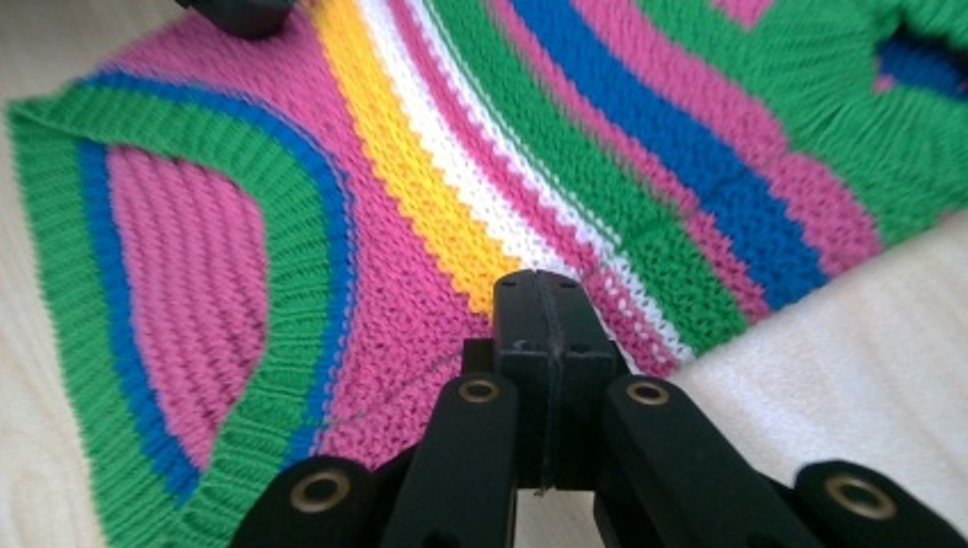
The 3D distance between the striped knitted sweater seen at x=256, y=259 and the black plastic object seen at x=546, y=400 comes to 8.6 cm.
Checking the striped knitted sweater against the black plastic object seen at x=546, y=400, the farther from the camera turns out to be the striped knitted sweater.
